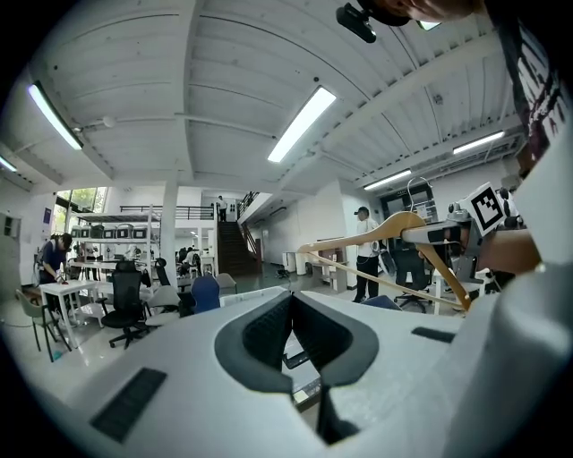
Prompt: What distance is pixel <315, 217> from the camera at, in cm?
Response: About 394.6 cm.

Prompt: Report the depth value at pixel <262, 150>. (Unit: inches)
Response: About 83.6 in.

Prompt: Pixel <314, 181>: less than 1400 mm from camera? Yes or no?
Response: No.

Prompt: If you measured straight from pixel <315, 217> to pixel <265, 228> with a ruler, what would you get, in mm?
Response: About 3219 mm.

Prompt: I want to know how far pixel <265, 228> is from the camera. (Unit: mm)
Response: About 6498 mm.

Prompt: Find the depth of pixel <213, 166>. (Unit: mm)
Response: About 2357 mm.

